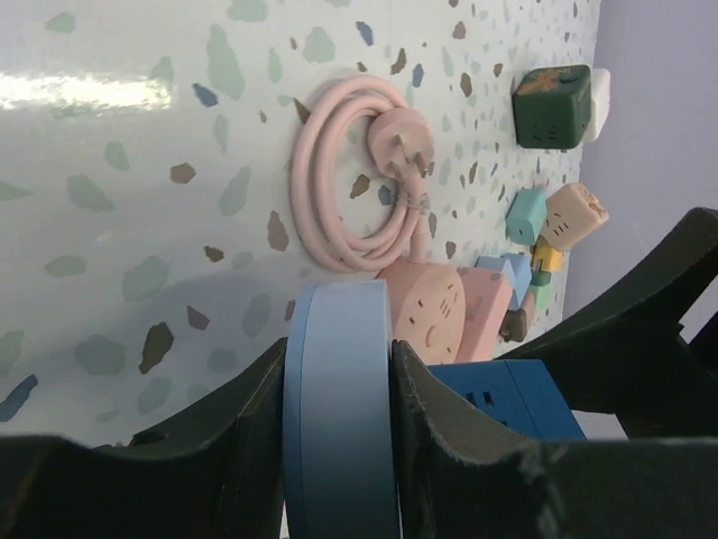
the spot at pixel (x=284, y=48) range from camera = 19cm
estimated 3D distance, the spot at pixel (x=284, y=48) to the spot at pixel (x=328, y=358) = 15cm
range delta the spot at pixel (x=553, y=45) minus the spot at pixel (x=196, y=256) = 30cm
